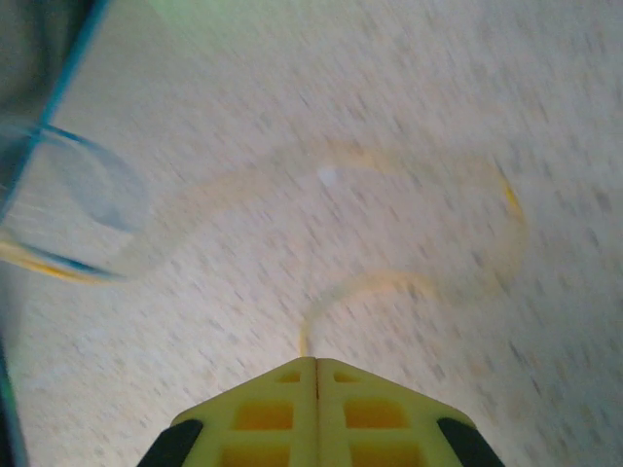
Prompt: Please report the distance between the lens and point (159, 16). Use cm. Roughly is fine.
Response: 36 cm

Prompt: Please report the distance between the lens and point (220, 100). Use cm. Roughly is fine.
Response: 26 cm

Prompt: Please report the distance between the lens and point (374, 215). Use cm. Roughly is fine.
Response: 16 cm

